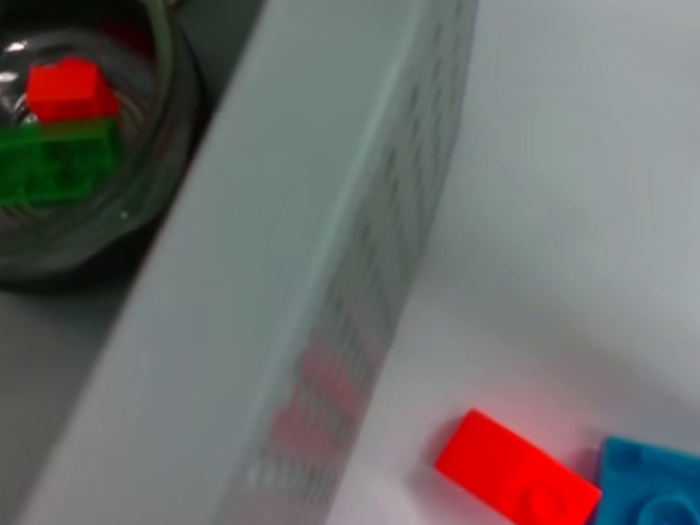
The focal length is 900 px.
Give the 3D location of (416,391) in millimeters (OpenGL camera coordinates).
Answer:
(15, -30, -209)

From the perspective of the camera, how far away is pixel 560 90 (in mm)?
224

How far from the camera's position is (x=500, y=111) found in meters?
0.224

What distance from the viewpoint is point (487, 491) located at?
18.9 cm

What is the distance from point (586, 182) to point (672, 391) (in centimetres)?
5.3

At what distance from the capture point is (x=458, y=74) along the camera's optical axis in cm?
16.8

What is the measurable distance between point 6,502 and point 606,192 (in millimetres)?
156

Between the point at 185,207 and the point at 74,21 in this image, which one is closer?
the point at 185,207

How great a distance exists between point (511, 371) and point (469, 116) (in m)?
0.065

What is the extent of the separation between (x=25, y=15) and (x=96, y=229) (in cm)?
6.5

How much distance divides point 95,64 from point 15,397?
80 millimetres

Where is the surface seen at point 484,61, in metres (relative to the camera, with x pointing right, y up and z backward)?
(0.034, 0.051, -0.228)

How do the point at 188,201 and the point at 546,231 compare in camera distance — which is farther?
the point at 546,231

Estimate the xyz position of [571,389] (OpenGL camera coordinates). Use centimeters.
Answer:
(5.1, -2.9, -20.6)

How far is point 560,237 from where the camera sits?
0.215 meters

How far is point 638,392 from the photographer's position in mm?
205

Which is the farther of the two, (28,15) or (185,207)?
(28,15)

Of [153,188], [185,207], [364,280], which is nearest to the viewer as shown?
[185,207]

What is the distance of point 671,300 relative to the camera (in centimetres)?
20.9

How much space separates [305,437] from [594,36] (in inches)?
5.77

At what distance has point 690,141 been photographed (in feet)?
0.715

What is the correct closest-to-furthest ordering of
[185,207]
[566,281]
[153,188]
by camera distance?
[185,207] < [153,188] < [566,281]

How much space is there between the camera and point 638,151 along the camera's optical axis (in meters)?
0.218
